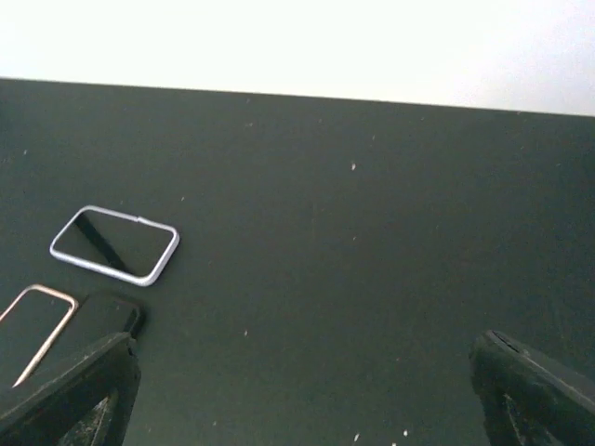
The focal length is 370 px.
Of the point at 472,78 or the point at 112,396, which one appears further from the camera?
the point at 472,78

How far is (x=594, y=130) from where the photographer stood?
18.49 inches

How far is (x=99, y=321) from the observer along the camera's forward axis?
0.388 metres

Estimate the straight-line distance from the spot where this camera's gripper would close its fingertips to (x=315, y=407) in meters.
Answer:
0.257

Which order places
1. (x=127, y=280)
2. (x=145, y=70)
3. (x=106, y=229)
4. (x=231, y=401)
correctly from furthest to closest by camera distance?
(x=145, y=70) > (x=106, y=229) > (x=127, y=280) > (x=231, y=401)

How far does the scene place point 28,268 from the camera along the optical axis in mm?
440

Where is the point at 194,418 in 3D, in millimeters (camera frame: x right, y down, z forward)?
(-89, 174, 323)

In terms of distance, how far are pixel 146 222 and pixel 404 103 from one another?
0.401 m

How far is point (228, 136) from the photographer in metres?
0.542

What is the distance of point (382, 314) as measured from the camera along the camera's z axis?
360 millimetres

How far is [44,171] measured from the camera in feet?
1.783

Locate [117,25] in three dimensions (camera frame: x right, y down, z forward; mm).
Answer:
(-277, -312, 566)

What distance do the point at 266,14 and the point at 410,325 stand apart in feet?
1.428

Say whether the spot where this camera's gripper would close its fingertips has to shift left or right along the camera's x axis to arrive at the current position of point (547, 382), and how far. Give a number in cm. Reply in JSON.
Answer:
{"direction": "right", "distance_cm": 4.5}

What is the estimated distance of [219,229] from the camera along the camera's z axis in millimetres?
442

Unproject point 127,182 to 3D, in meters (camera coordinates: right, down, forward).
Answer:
(-0.233, -0.058, 0.508)

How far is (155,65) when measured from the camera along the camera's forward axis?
60.8 centimetres

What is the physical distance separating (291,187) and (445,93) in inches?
10.40

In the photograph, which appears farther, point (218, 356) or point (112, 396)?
point (218, 356)

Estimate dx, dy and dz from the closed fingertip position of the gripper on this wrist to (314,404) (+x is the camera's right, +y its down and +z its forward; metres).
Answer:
(0.016, 0.126, 0.224)

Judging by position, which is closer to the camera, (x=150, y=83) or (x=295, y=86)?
(x=295, y=86)

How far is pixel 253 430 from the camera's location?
12.32 inches

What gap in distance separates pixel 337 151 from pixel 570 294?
306mm

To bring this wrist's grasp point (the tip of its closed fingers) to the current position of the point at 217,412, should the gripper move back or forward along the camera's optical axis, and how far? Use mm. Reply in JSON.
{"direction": "forward", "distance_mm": 229}

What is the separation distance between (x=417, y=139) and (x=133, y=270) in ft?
1.302

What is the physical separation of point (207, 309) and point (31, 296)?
0.209 metres

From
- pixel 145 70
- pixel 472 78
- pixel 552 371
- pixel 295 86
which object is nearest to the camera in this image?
pixel 552 371
